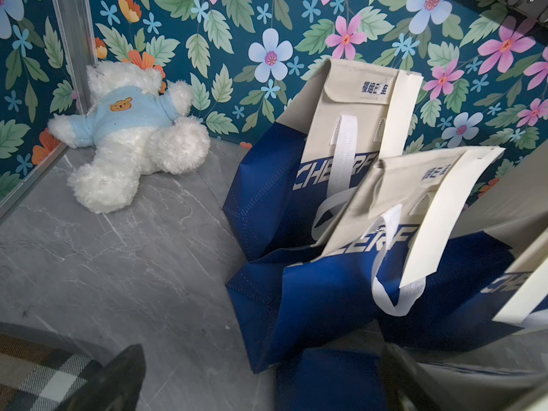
Straight-line range from the fingertips to the white teddy bear: 383 mm.
From the current fingertip position, the plaid cloth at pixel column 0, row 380 is reached by moving 213 mm to the left, 108 mm down and 58 mm forward.
Compared with the jaws, the white strap handle at pixel column 540, row 318 is off to the right.
The distance from the camera to the white strap handle at pixel column 540, row 318 comes out to 230 mm.
